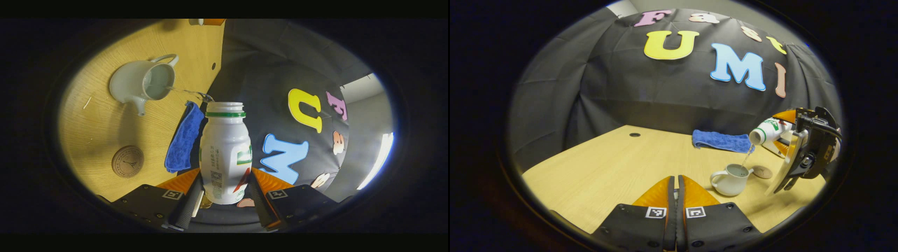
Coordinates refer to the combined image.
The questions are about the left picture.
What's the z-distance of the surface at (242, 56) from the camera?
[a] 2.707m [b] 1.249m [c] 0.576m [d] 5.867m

[c]

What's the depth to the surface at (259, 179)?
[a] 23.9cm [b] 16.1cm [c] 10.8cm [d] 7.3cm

[c]

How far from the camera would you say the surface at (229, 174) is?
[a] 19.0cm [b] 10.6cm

[b]

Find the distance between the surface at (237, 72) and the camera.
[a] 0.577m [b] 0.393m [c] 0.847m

[a]

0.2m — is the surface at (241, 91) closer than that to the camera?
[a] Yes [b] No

[b]

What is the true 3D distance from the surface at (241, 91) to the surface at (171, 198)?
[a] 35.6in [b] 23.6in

[b]

